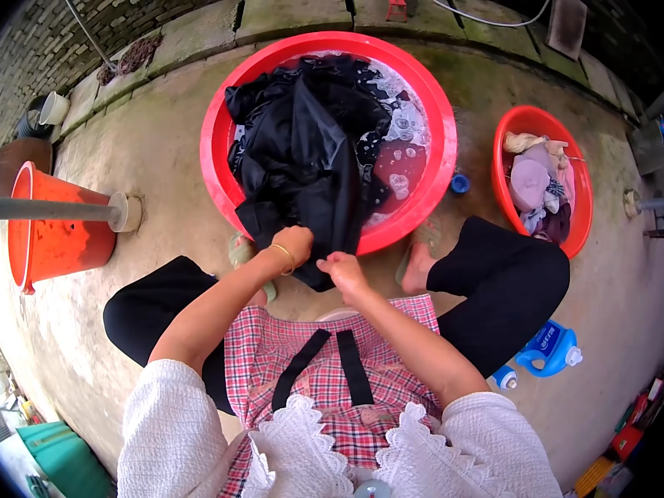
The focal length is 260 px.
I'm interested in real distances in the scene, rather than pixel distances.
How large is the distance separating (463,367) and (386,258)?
20.77 inches

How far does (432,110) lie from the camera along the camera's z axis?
0.62m

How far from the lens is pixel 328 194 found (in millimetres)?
599

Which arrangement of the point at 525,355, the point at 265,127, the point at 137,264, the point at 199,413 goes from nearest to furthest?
the point at 199,413
the point at 265,127
the point at 525,355
the point at 137,264

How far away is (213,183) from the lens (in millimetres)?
614

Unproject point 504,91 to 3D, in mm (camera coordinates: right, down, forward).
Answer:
(757, -684, 766)

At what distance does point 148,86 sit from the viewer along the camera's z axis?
2.727 feet

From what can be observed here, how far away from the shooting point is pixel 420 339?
341mm

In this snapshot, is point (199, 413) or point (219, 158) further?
point (219, 158)

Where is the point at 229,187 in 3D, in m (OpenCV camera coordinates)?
(-0.284, -0.172, 0.658)

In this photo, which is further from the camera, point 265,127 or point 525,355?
point 525,355

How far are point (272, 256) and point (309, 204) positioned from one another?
0.21 meters

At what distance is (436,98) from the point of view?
0.59 m

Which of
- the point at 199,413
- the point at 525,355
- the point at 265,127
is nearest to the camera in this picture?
the point at 199,413

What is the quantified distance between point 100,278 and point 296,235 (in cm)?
112.0

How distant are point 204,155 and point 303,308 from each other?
0.56m

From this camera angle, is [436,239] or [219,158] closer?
[219,158]

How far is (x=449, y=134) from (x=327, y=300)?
0.61 meters

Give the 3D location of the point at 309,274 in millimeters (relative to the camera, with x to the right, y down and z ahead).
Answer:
(-45, 52, 514)

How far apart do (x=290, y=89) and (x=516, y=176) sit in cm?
74.6

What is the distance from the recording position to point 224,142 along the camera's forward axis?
26.22 inches

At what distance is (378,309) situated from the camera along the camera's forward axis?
393mm

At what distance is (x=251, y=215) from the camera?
0.50 m
